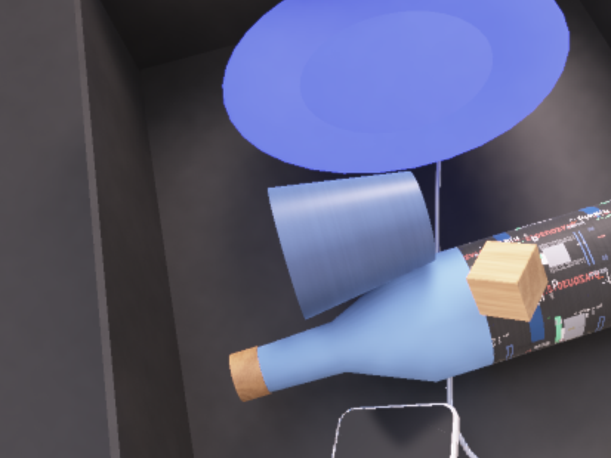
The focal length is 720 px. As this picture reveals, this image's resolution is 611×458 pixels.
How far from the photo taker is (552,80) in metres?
0.441

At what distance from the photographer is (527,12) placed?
502mm

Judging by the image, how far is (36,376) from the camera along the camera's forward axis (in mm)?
527

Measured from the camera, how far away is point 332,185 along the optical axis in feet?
1.319

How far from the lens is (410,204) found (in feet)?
1.277

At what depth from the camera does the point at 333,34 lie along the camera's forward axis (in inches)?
22.08

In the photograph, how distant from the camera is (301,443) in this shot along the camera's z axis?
0.457 meters

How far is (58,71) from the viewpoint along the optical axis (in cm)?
69.1

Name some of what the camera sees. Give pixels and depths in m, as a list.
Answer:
- plate [395, 65]: 0.516 m
- cup [351, 235]: 0.383 m
